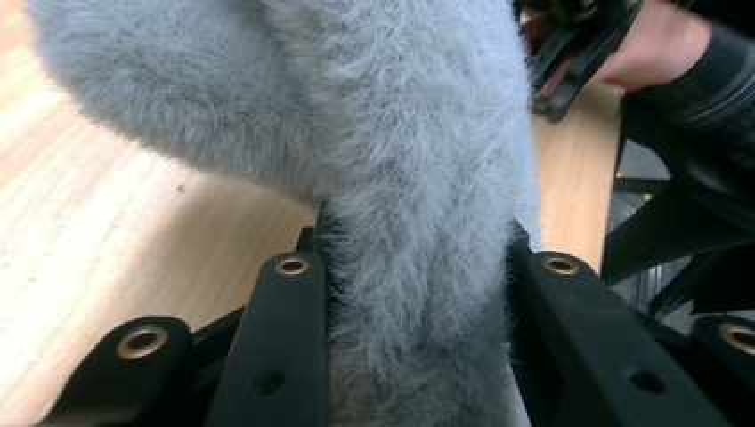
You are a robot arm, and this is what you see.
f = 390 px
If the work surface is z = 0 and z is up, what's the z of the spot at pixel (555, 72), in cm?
5.9 centimetres.
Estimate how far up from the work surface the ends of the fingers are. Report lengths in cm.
8.6 centimetres.
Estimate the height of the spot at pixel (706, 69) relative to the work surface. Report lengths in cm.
8.0 centimetres.
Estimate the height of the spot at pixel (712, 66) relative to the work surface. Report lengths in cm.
8.2 centimetres.
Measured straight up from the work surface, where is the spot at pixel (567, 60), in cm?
6.4 centimetres.
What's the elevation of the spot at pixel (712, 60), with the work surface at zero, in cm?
8.4 centimetres.
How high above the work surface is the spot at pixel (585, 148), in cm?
0.0 centimetres.
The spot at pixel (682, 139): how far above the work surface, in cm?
3.0 centimetres.
